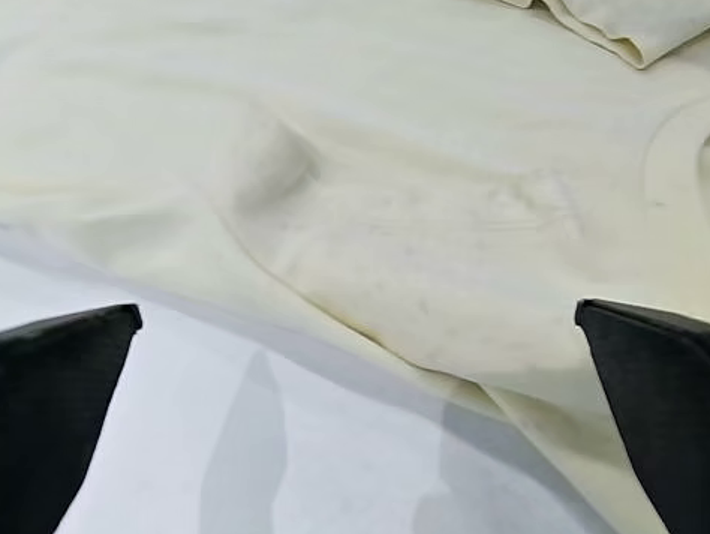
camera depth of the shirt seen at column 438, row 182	16 cm
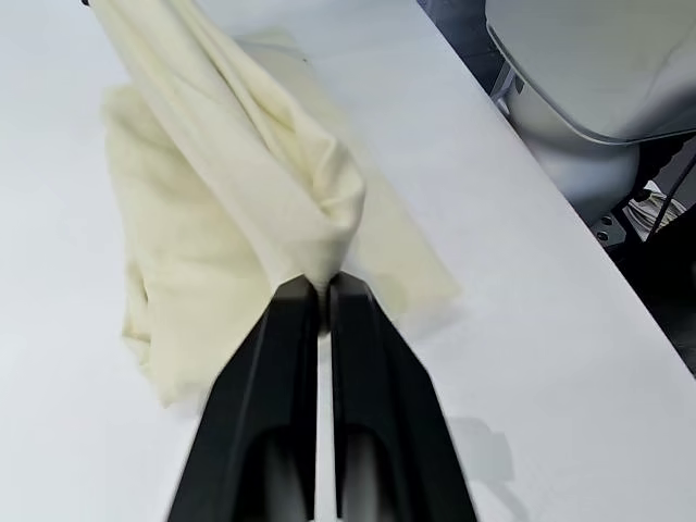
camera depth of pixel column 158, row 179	20 cm
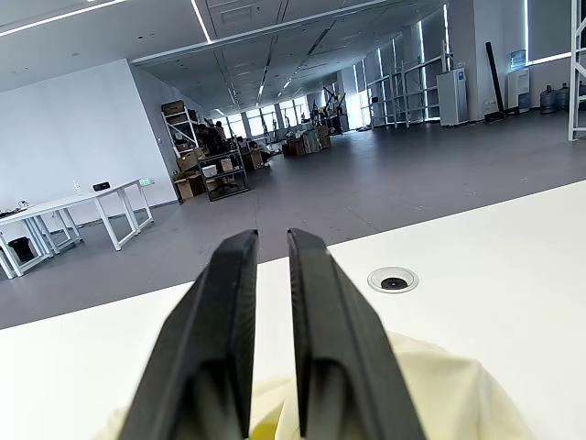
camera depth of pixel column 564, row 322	26 cm
